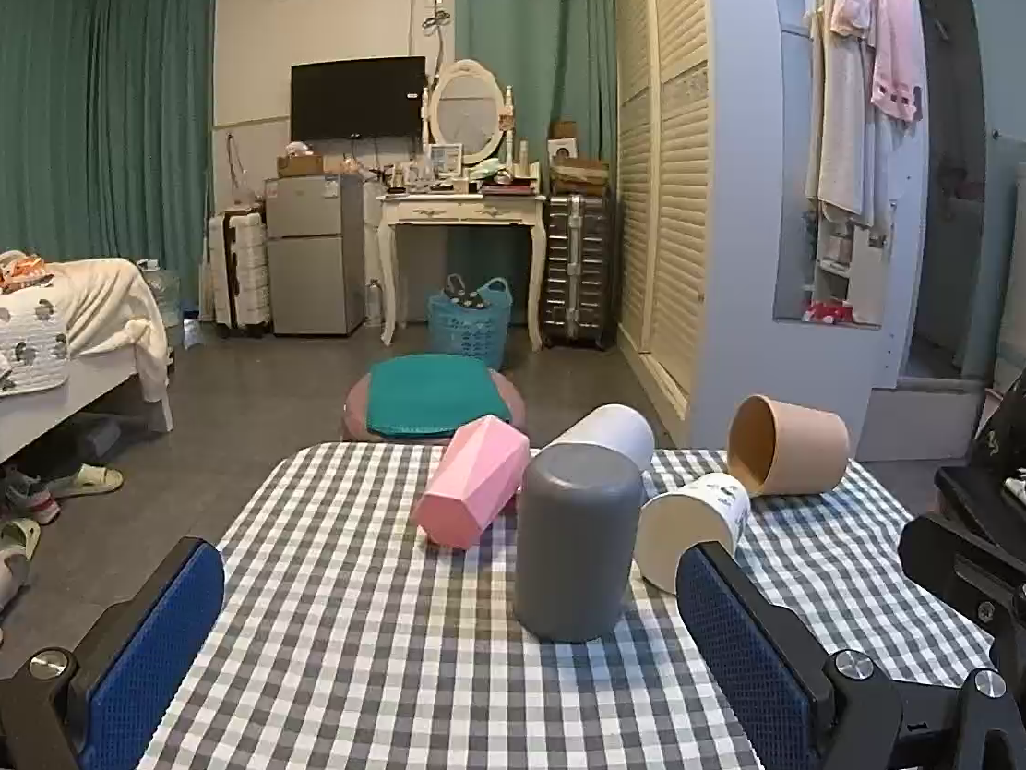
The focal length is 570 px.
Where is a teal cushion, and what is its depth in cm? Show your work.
Position in the image: (424, 391)
Edges: (368, 395), (499, 395)
Span in pixels = 499 - 368 = 131 px
Real span ~ 18.4 cm
Distance from the camera = focal length * real span / span in pixels = 570 * 18.4 / 131 = 80.1 cm
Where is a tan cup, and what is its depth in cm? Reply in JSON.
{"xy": [783, 446], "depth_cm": 38.7}
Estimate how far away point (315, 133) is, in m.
2.757
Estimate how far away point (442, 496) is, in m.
0.380
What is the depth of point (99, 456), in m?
1.544
